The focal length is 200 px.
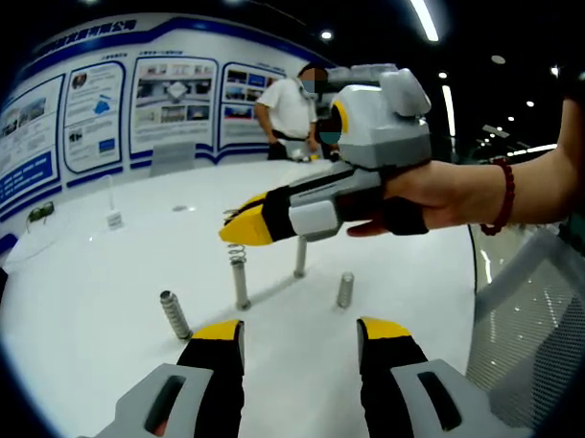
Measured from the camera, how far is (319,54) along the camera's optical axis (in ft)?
8.597

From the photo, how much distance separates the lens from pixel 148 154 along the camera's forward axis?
63.17 inches

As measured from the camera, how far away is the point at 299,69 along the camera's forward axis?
2512 millimetres

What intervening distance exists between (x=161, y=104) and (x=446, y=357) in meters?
2.394

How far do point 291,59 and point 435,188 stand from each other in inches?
126.53

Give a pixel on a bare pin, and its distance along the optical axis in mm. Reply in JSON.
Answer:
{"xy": [299, 258], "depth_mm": 250}

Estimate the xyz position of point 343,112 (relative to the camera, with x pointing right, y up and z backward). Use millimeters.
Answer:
(37, 78, -131)

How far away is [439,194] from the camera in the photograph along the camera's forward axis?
12.1 centimetres

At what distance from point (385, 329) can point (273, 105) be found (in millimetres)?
1622

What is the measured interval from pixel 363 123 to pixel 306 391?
0.665ft

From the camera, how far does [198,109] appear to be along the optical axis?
1.820m

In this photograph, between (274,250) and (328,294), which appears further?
(274,250)

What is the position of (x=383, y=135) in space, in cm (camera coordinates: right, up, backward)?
(5.8, 5.5, -11.5)

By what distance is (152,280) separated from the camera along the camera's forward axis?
0.218m

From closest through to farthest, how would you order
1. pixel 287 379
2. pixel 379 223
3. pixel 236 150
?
1. pixel 287 379
2. pixel 379 223
3. pixel 236 150

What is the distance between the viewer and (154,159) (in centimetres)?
143.5

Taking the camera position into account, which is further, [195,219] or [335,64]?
[335,64]

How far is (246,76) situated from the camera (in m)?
2.023
